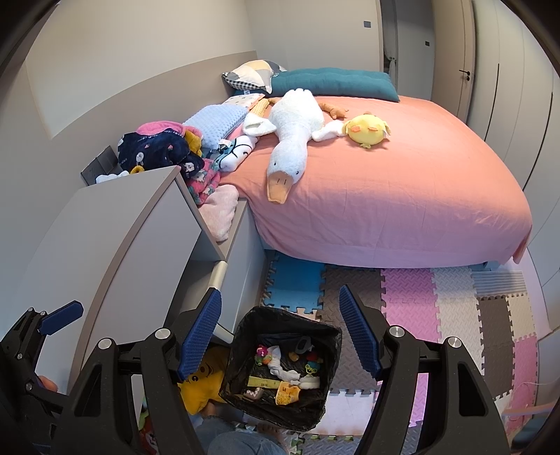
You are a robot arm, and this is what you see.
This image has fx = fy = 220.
Q1. Let me check the distance from the yellow chick toy at pixel (x=368, y=131) to the foam floor mat at pixel (x=455, y=308).
[a] 64.7 in
[b] 37.5 in
[c] 21.7 in
A1. b

Q2. What's the camera's distance to the foam floor mat at pixel (x=455, y=308)?
[a] 14.1 in
[b] 29.5 in
[c] 62.0 in
[d] 130.0 in
A2. b

Q3. How far from the spot at pixel (x=273, y=198) is the spot at pixel (x=175, y=331)?
[a] 25.2 in
[b] 13.5 in
[c] 47.0 in
[d] 7.2 in
A3. a

Q4. In terms of distance from the camera, by what margin does the spot at pixel (x=441, y=330) exceed the spot at pixel (x=201, y=295)?
[a] 4.0 in
[b] 6.3 in
[c] 1.6 in
[d] 2.5 in
A4. b

Q5. In terms of depth, which comes first from the camera: the spot at pixel (x=288, y=178) or the spot at pixel (x=360, y=125)?
[a] the spot at pixel (x=360, y=125)
[b] the spot at pixel (x=288, y=178)
A5. b

Q6. The yellow chick toy at pixel (x=368, y=131) — depth?
[a] 47.2 in
[b] 68.7 in
[c] 32.4 in
[d] 100.1 in
A6. c

Q7. What's the depth to the spot at pixel (x=232, y=186)?
[a] 30.2 in
[b] 57.6 in
A7. a

Q8. For this image, determine the depth of the spot at pixel (x=175, y=331).
[a] 13.1 in
[b] 6.3 in
[c] 3.0 in
[d] 1.4 in
A8. c

